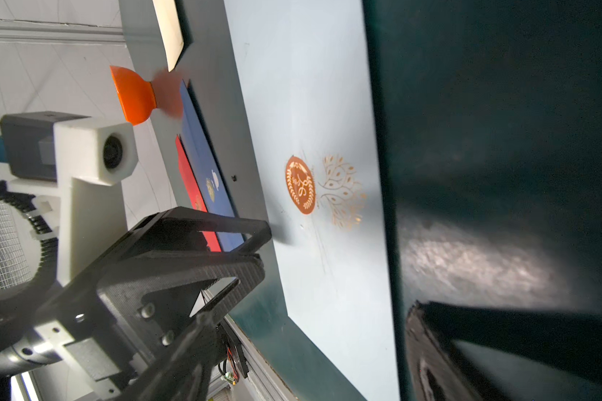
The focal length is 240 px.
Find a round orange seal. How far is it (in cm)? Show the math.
Position in the image: (298, 175)
Edges: (291, 156), (310, 212)
Span in pixels = √((310 − 291)² + (212 − 156)²) = 59 px
True span ≈ 3.1 cm
Distance from the camera = focal length × true span ÷ span in pixels = 240 × 3.1 ÷ 59 = 12.6 cm
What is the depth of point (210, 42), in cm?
19.2
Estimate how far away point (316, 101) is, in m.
0.11
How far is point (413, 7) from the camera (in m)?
0.07
